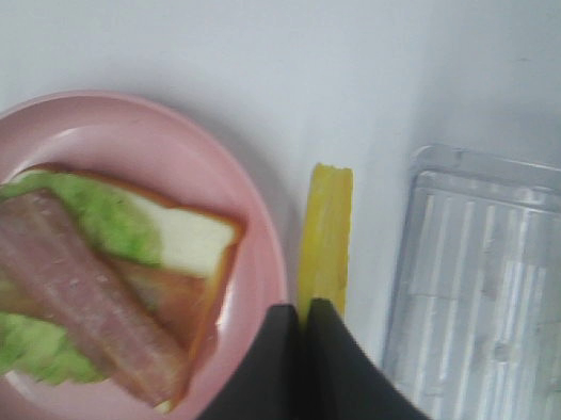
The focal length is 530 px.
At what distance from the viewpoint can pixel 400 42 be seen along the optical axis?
287 millimetres

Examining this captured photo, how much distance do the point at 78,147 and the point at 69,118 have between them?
0.017 meters

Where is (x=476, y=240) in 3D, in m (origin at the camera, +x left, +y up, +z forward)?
(-0.104, -0.016, 0.283)

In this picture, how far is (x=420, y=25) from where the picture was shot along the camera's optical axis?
28.5 centimetres

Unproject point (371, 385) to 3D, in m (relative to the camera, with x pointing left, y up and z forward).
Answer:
(-0.014, -0.027, 0.083)

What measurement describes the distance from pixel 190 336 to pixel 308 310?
176 millimetres

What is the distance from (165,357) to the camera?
0.274 meters

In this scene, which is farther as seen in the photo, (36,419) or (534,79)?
(36,419)

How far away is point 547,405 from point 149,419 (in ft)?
0.695

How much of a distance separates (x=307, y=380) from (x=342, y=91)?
21.3cm

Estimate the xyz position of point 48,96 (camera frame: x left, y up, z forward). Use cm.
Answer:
(11.9, 5.8, 27.8)

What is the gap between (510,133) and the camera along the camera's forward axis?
280 millimetres

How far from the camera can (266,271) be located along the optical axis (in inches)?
11.10

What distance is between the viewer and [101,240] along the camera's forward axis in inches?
11.00

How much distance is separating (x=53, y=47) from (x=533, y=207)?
0.280 metres

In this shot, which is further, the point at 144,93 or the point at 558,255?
the point at 144,93

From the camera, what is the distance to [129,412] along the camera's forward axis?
0.301m

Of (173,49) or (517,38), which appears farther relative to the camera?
(173,49)

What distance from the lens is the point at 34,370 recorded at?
288 millimetres

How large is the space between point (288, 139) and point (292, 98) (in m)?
0.022

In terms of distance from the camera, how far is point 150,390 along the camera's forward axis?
0.279 m
